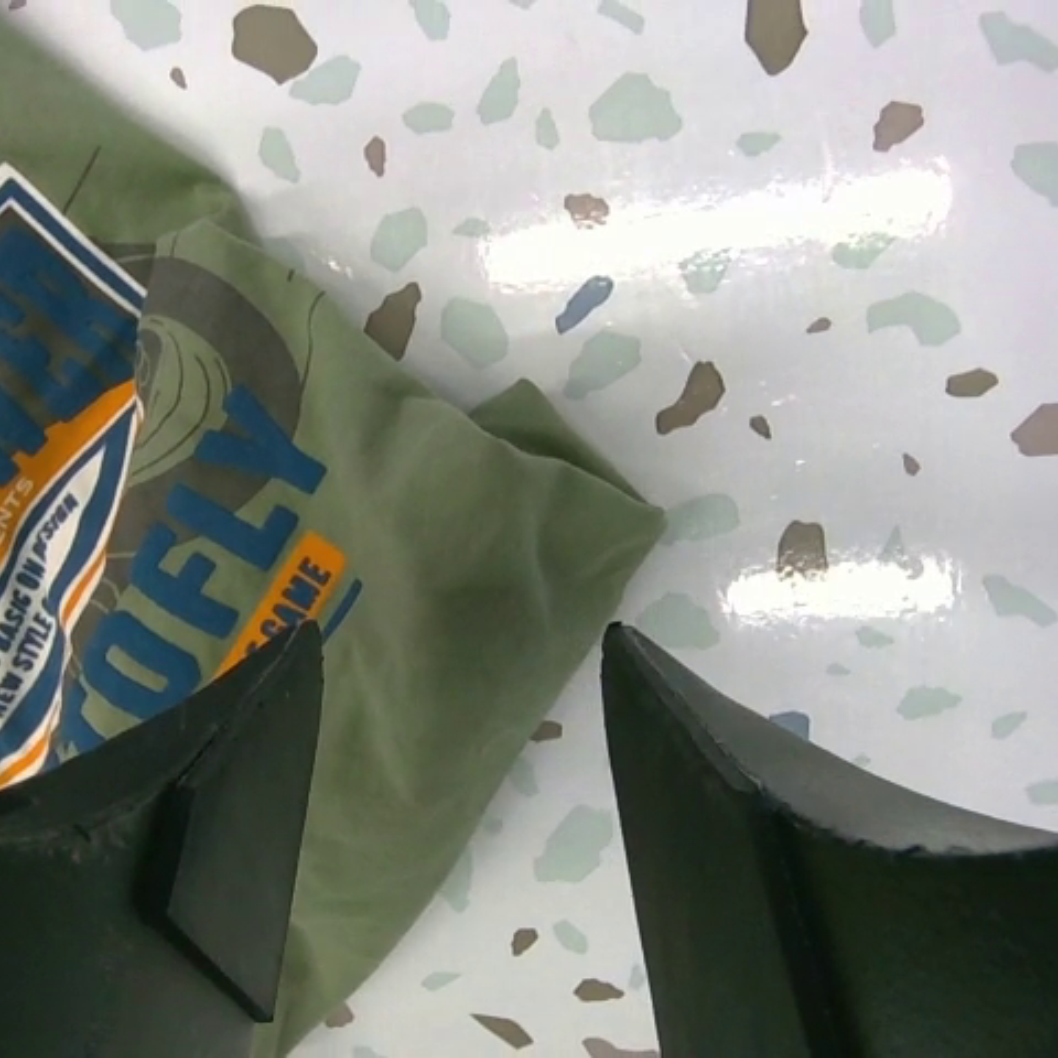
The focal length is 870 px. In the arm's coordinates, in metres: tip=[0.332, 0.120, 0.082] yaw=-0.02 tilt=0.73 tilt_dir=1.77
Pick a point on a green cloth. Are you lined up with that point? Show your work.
Green cloth: pixel (36, 362)
Where the gripper would land if lowered straight down: (497, 594)
Error right in the image ≈ -0.109 m
Error up in the image ≈ 0.050 m
Image right, in the arm's axes = (cos(yaw), sin(yaw)) = (cos(-0.02), sin(-0.02)) = (1.000, -0.020)
Image up, in the arm's axes = (-sin(yaw), cos(yaw)) = (0.020, 1.000)
Move = error right × image right + error up × image up = -0.109 × (1.000, -0.020) + 0.050 × (0.020, 1.000) = (-0.108, 0.052) m
New position = tip + move = (0.332, 0.120) + (-0.108, 0.052) = (0.224, 0.172) m
Length of the move = √((-0.108)² + 0.052²) = 0.120 m
Lined up (within 0.02 m)? 0.120 ≥ 0.02, so no
